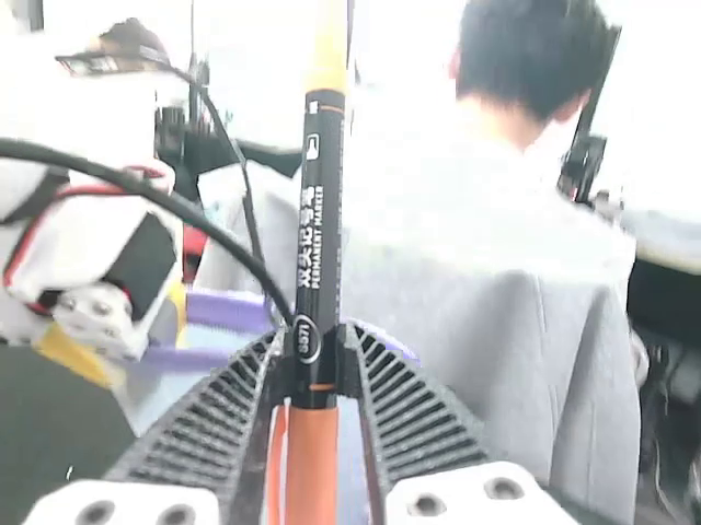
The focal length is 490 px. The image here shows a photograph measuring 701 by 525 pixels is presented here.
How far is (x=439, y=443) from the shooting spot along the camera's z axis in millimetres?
90

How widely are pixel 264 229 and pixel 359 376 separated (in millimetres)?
522

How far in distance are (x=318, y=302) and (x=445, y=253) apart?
39.0 cm

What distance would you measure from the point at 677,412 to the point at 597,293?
1238mm

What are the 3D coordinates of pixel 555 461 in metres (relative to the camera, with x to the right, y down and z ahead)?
(0.199, 0.201, 0.502)

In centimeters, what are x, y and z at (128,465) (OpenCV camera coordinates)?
(-3.9, 3.4, 8.3)

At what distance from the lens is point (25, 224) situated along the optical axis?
5.32 inches

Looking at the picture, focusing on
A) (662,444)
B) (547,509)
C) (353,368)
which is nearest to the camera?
(547,509)

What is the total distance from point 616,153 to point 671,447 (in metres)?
0.987

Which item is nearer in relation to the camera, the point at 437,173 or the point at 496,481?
the point at 496,481

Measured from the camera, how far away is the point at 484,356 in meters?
0.499

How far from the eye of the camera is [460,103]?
0.660 metres

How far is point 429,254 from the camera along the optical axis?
515mm

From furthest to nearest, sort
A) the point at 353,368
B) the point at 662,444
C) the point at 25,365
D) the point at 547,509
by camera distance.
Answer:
the point at 662,444 → the point at 25,365 → the point at 353,368 → the point at 547,509

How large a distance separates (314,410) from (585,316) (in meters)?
0.412

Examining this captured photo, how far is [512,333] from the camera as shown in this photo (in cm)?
48.6

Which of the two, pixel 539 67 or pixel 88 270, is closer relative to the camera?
pixel 88 270

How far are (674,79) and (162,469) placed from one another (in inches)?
78.74

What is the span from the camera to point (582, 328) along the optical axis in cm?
47.9

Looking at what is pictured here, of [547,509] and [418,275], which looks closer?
[547,509]

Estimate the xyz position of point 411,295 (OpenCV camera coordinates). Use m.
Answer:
(0.055, 0.035, 0.519)

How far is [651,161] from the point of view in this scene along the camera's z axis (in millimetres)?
1709

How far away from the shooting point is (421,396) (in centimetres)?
10.1
